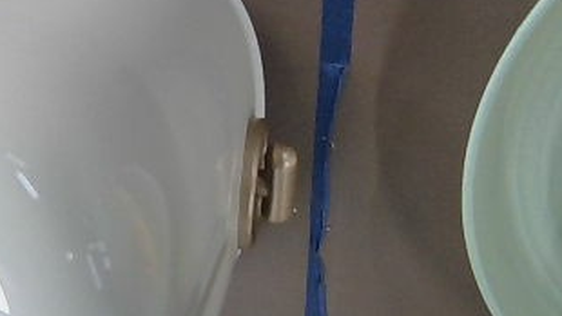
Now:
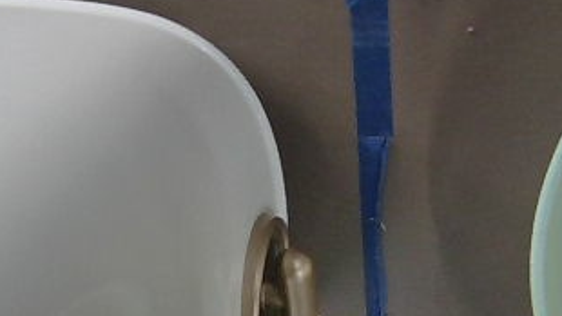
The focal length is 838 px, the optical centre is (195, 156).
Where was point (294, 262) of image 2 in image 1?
[283, 154]
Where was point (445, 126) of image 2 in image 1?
[394, 57]
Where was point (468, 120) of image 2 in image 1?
[414, 53]
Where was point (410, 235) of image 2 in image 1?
[355, 153]
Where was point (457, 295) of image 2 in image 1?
[389, 208]
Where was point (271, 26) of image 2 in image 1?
out of view
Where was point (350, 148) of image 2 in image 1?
[312, 73]
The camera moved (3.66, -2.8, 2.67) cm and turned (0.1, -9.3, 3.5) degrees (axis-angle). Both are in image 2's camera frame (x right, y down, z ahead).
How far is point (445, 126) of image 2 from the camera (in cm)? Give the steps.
Match in image 1: (394, 57)
Lens distortion: small
Corrected for the turn = (394, 57) rotated by (-0.1, 9.3, -3.5) degrees = (538, 36)
Shift in x = 538 - 445 = 93 px
Pixels from centre = 538 - 195 = 343 px
Depth = (focal length * move right - pixels from centre * move ahead) / shift = (838 * 3.66 - 343 * 2.67) / 93 = (3067.08 - 915.81) / 93 = 2151.27 / 93 = 23.1 cm
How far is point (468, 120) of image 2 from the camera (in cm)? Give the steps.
Match in image 1: (414, 53)
Lens distortion: small
Corrected for the turn = (414, 53) rotated by (-0.1, 9.3, -3.5) degrees = (560, 30)
Shift in x = 560 - 468 = 92 px
Pixels from centre = 560 - 195 = 365 px
Depth = (focal length * move right - pixels from centre * move ahead) / shift = (838 * 3.66 - 365 * 2.67) / 92 = (3067.08 - 974.55) / 92 = 2092.53 / 92 = 22.7 cm
